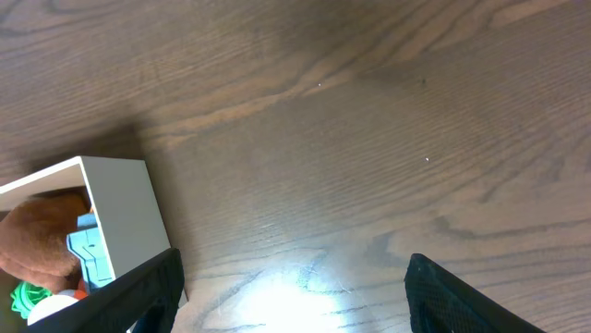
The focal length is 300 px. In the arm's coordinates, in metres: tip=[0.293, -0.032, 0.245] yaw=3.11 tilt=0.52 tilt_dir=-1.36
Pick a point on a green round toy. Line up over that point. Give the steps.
Green round toy: pixel (28, 295)
Spot straight below the gripper: (324, 211)
Gap right in the image ≈ -0.329 m
Gap up in the image ≈ -0.095 m
Image right, in the arm's axes = (cos(yaw), sin(yaw)) = (cos(3.11), sin(3.11)) = (-1.000, 0.032)
Image up, in the arm's axes = (-sin(yaw), cos(yaw)) = (-0.032, -1.000)
Move = gap right * image right + gap up * image up = -0.329 * (-1.000, 0.032) + (-0.095) * (-0.032, -1.000) = (0.332, 0.084) m
New position = tip + move = (0.293, -0.032) + (0.332, 0.084) = (0.625, 0.052) m
Distance to move = sqrt(0.332^2 + 0.084^2) = 0.342 m
Already lined up (within 0.02 m)? 0.342 >= 0.02, so no
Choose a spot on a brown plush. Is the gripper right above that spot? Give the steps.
Brown plush: pixel (38, 260)
Spot straight below the gripper: (324, 211)
Gap right in the image ≈ -0.290 m
Gap up in the image ≈ -0.049 m
Image right, in the arm's axes = (cos(yaw), sin(yaw)) = (cos(3.11), sin(3.11)) = (-1.000, 0.032)
Image up, in the arm's axes = (-sin(yaw), cos(yaw)) = (-0.032, -1.000)
Move = gap right * image right + gap up * image up = -0.290 * (-1.000, 0.032) + (-0.049) * (-0.032, -1.000) = (0.292, 0.040) m
New position = tip + move = (0.293, -0.032) + (0.292, 0.040) = (0.585, 0.008) m
Distance to move = sqrt(0.292^2 + 0.040^2) = 0.295 m
Lined up (within 0.02 m)? 0.295 >= 0.02, so no
